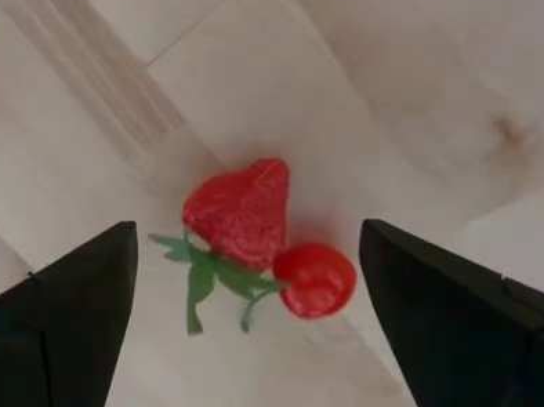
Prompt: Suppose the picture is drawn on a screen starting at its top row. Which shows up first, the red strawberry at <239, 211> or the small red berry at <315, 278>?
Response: the red strawberry

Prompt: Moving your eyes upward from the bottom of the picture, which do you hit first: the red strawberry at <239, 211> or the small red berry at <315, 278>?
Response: the small red berry

